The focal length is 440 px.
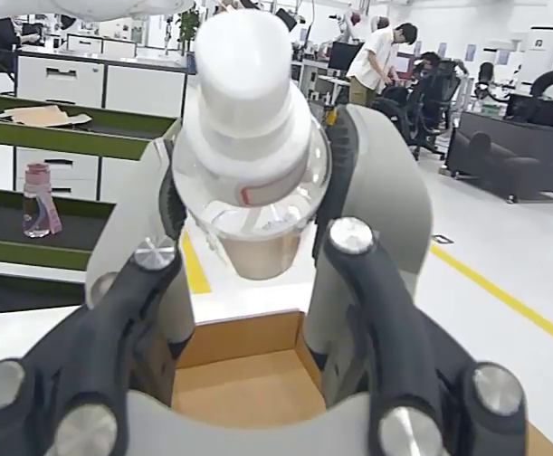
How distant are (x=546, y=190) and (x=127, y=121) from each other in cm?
333.9

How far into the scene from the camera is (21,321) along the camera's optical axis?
0.67 metres

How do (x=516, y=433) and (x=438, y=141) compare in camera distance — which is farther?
(x=438, y=141)

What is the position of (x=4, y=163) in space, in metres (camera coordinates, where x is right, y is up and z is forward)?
(-1.695, 0.388, 2.617)

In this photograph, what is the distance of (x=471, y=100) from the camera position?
407.8 centimetres

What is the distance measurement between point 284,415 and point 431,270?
5.814 ft

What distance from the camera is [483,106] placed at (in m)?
3.74

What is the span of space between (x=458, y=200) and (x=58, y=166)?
2666mm

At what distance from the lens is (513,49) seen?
367.1cm

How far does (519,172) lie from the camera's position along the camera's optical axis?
323.8cm

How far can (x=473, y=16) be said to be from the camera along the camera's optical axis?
5.07 m

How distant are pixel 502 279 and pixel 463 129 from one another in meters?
1.87

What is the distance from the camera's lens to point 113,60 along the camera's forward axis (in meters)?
1.73

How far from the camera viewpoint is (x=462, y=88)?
4.12 m

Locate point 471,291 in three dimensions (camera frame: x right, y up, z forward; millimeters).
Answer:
(887, -289, 2053)

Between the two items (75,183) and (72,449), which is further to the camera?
(75,183)

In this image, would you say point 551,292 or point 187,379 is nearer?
point 187,379
